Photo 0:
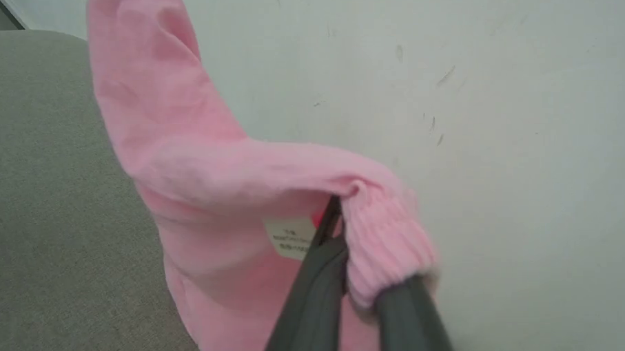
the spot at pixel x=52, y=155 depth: 0.434 metres
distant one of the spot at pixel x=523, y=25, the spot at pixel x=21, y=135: The spot at pixel x=21, y=135
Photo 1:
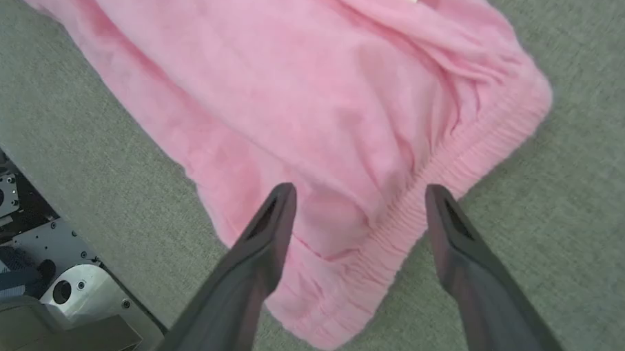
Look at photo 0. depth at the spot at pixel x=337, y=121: 0.467 metres
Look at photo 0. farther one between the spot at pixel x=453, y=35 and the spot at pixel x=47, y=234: The spot at pixel x=47, y=234
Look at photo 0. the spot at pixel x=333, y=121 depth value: 0.472 metres
